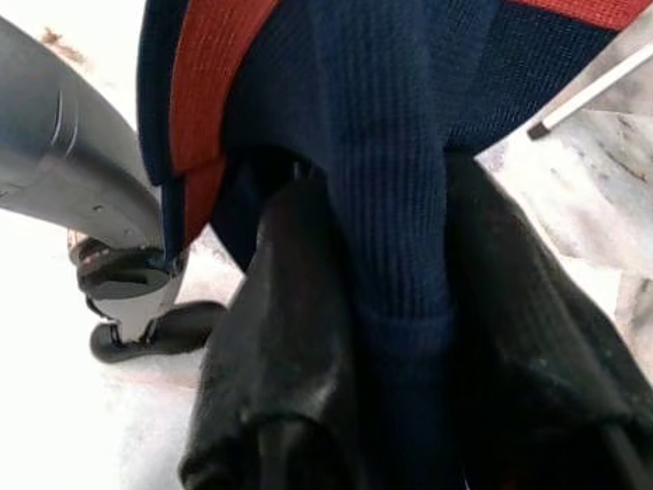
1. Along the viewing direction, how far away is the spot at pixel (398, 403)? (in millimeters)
62 mm.
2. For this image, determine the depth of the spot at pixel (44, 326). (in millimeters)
756 mm.
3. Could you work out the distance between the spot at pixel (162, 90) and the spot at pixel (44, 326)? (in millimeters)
758 mm.
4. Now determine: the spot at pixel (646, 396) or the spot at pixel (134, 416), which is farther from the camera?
The spot at pixel (134, 416).
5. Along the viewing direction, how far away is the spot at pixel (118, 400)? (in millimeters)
729 mm.
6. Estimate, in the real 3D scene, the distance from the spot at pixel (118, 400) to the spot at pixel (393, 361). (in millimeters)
746 mm.
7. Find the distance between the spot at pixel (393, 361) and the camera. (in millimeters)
61 mm.
